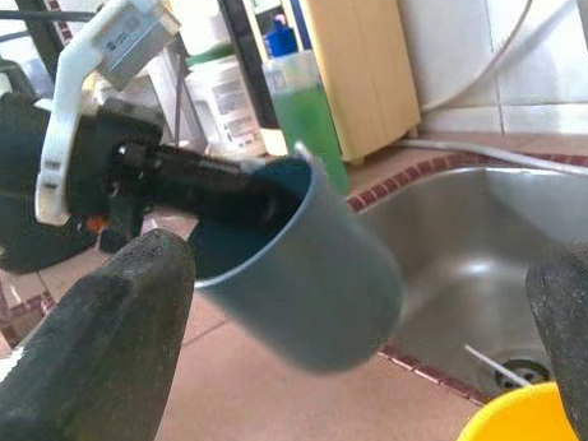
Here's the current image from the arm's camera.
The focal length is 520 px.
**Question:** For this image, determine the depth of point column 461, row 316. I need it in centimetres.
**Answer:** 59.2 centimetres

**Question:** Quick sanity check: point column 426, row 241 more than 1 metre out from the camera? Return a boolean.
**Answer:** False

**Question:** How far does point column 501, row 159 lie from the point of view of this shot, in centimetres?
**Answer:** 58.2 centimetres

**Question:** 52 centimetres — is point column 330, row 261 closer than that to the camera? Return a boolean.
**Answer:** True

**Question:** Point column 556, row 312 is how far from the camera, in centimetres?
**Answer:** 8.3 centimetres

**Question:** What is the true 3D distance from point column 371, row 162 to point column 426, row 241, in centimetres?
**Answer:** 13.3 centimetres

